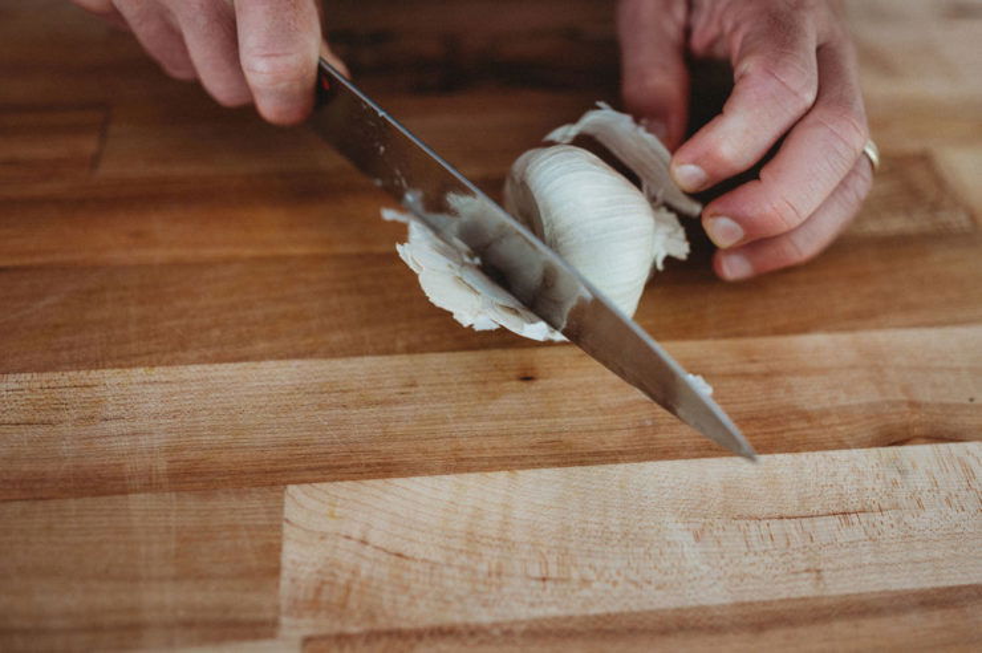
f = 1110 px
Where along the depth axis is the knife at column 508, row 254, counting from the camera?
Options: 281 mm | 1393 mm | 479 mm | 817 mm
281 mm
